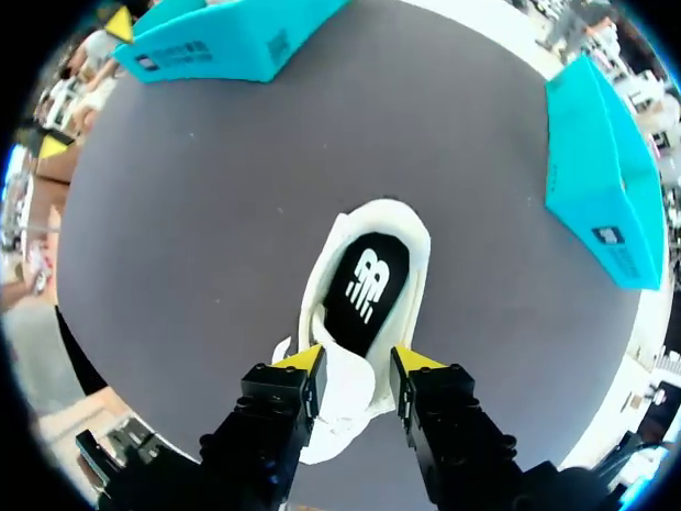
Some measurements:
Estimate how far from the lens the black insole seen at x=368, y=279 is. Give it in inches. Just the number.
7.6
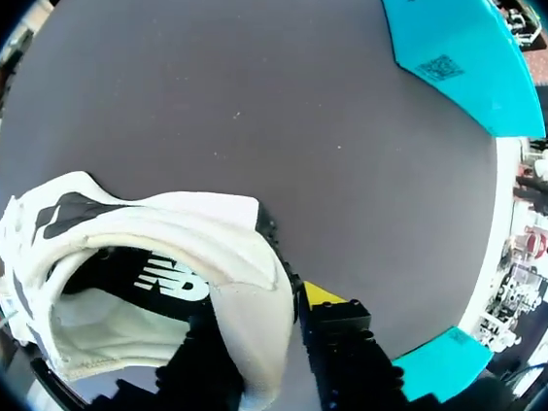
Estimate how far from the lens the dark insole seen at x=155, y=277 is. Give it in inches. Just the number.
4.3
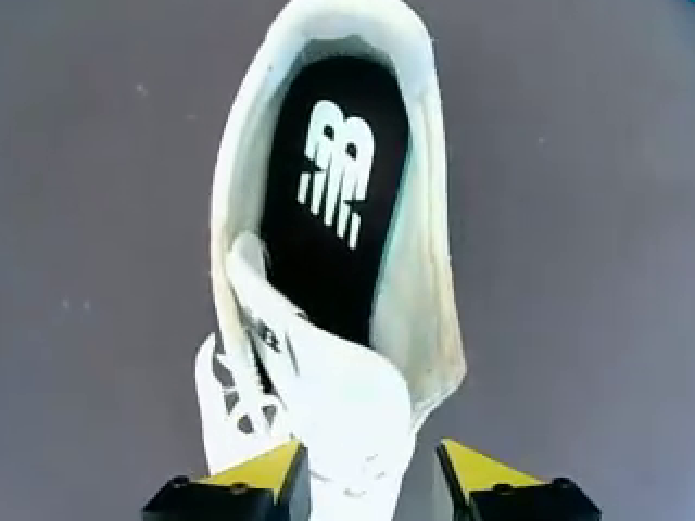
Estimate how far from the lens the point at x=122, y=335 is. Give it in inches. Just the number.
9.2
